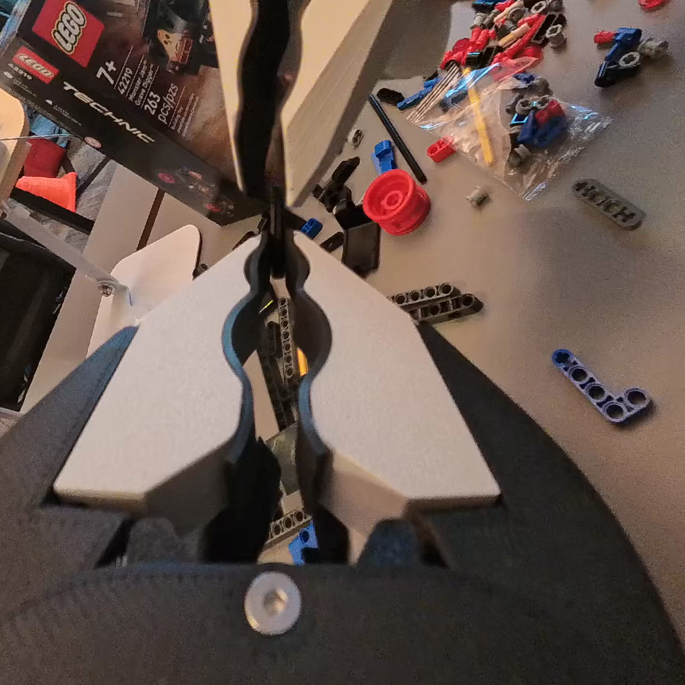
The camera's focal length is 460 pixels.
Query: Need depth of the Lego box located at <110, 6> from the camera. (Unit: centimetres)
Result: 21.9
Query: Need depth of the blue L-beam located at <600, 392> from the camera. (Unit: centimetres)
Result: 18.7
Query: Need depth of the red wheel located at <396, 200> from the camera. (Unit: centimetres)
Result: 25.1
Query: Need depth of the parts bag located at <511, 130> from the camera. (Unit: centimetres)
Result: 23.2
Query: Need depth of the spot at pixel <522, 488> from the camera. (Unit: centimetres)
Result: 7.2
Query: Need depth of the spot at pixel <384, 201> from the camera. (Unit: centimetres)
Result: 25.5
